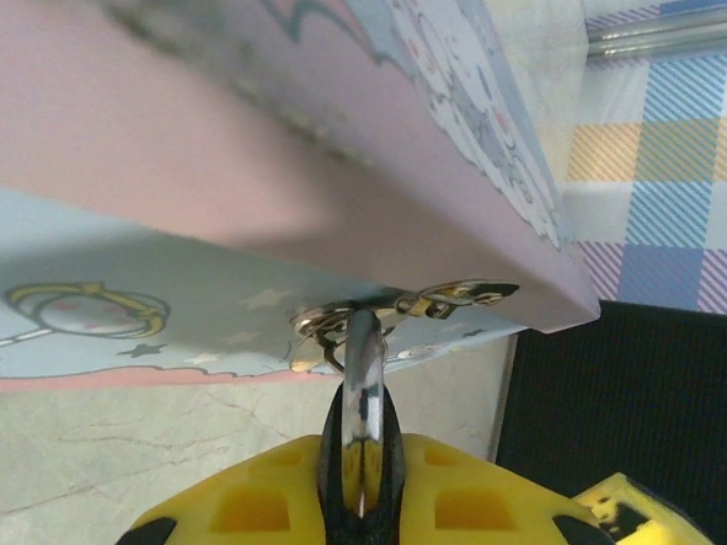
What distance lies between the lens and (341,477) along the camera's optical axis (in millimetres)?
70

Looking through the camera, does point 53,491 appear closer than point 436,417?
Yes

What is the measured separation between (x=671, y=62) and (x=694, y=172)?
0.169 m

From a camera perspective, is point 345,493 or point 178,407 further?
point 178,407

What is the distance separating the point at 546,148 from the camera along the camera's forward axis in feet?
1.765

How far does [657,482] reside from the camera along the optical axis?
0.393 meters

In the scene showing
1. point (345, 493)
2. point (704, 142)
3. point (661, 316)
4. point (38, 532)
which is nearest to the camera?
point (345, 493)

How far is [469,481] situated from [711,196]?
0.688 meters

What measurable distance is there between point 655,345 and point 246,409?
0.377 metres

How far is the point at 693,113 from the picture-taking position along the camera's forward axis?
2.093 feet

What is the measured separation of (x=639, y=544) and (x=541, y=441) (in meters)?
0.322

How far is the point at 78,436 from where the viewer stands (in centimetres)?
13.6

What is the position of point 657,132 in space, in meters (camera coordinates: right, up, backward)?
(0.397, 0.190, -0.655)

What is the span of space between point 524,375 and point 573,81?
1.280ft

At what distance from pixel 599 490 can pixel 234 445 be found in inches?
5.12

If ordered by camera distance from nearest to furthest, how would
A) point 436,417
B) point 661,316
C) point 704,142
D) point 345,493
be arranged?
point 345,493
point 436,417
point 661,316
point 704,142

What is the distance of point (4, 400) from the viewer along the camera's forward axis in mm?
120

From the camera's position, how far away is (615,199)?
66.0 cm

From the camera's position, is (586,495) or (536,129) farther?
(536,129)

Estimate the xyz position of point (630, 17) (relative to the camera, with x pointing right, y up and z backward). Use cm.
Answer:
(36.7, 35.0, -66.7)

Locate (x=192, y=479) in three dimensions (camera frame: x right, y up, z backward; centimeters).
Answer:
(-6.2, -7.5, -17.2)

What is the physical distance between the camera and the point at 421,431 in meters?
0.336

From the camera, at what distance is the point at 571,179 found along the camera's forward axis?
697 mm
